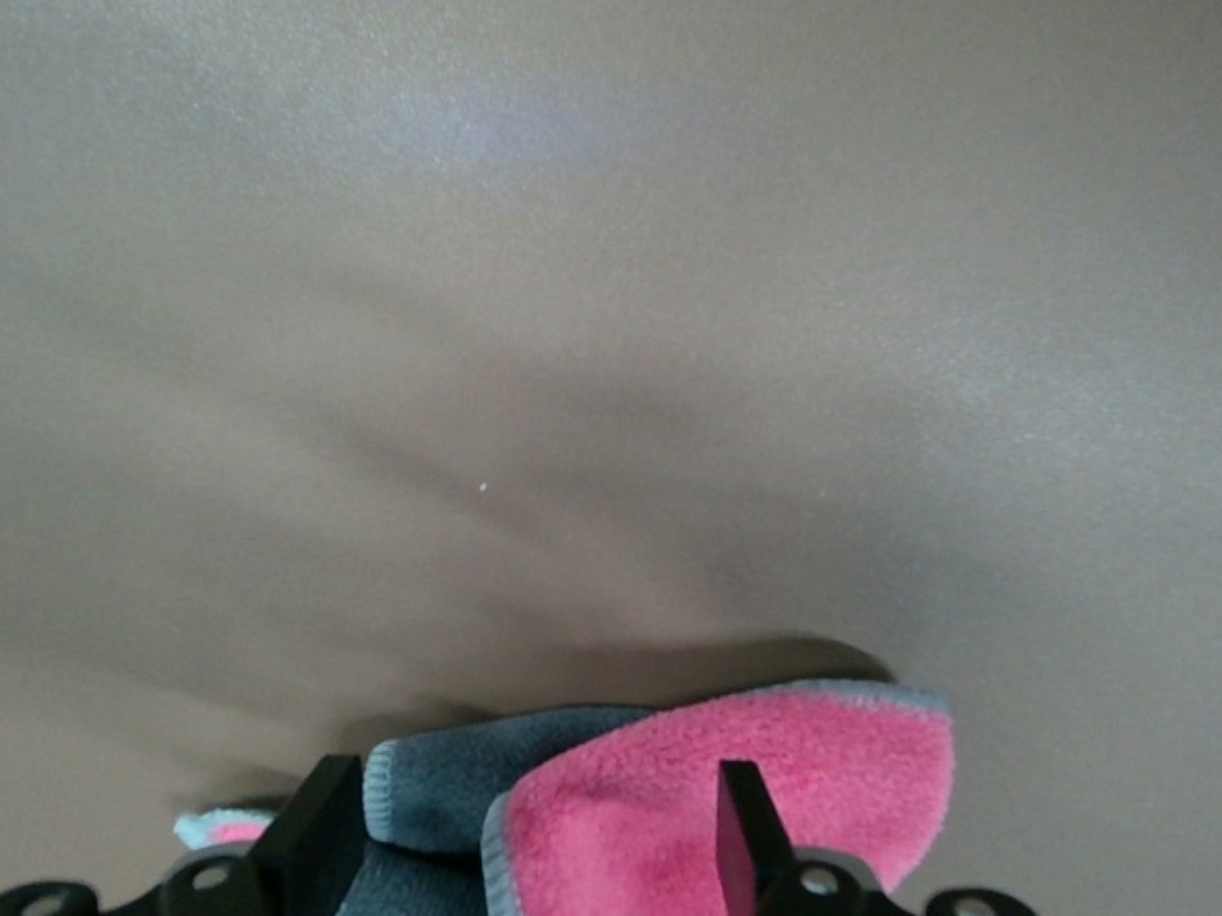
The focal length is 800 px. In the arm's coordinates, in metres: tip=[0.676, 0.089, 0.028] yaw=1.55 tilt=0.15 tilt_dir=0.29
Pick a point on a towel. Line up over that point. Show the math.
Towel: at (600, 863)
Going straight down, the gripper lands at: (545, 790)
Error right in the image ≈ 0.011 m
Error up in the image ≈ -0.013 m
Image right, in the arm's axes = (cos(yaw), sin(yaw)) = (cos(1.55), sin(1.55)) = (0.021, 1.000)
Image up, in the arm's axes = (-sin(yaw), cos(yaw)) = (-1.000, 0.021)
Move = error right × image right + error up × image up = 0.011 × (0.021, 1.000) + (-0.013) × (-1.000, 0.021) = (0.013, 0.011) m
Target = tip + move = (0.676, 0.089) + (0.013, 0.011) = (0.689, 0.100) m
Distance to move = √(0.013² + 0.011²) = 0.017 m
Lined up already (within 0.02 m)? 0.017 < 0.02, so yes
